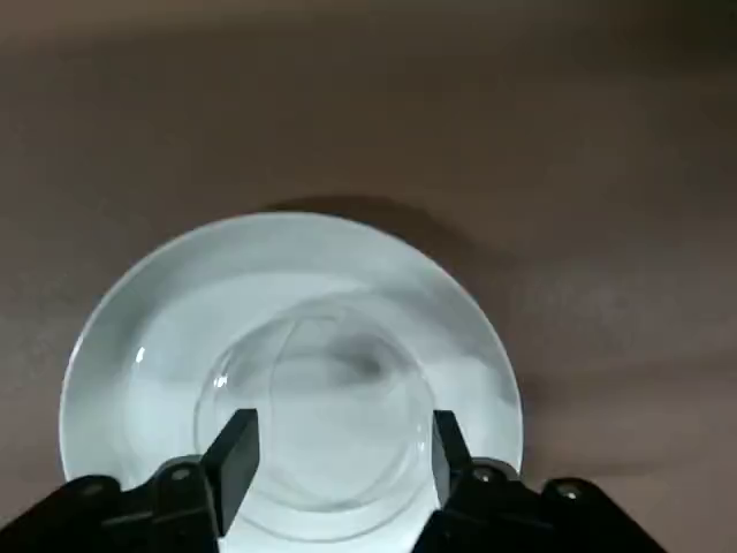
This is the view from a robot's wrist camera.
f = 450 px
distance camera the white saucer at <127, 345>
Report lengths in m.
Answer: From the lens, the white saucer at <127, 345> is about 0.184 m away.
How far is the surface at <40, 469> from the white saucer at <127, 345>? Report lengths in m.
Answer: The segment joining the surface at <40, 469> and the white saucer at <127, 345> has a length of 0.080 m.
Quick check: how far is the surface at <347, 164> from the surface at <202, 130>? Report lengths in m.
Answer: Straight-line distance, the surface at <347, 164> to the surface at <202, 130>: 0.061 m.
